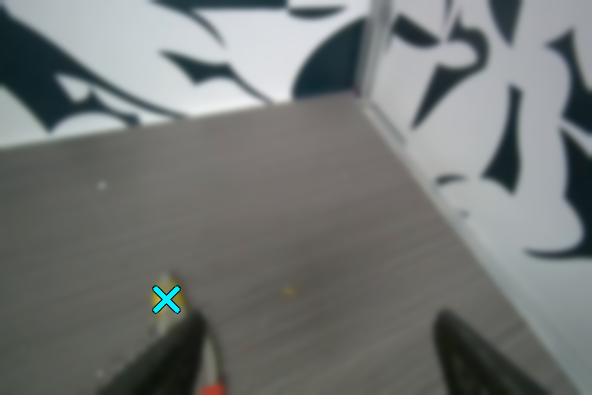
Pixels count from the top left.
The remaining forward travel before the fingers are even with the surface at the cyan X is 9.0 centimetres.
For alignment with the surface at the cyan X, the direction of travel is left.
